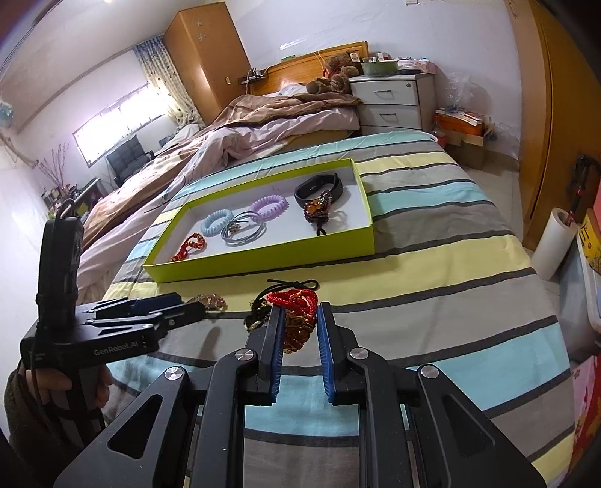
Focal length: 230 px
3D dist point (441,326) to point (348,118) (cm):
123.4
3D dist point (432,204) to point (151,101) (cm):
325.7
3D dist point (411,284) to point (198,125) (cm):
298.7
distance camera to point (348,118) (cm):
108.4
proximity winner point (341,77) vs point (151,101):
point (341,77)
depth order point (432,204) vs point (441,326) - farther:
point (432,204)
depth to point (198,125) (cm):
233.3
depth at point (411,284) (cm):
17.1
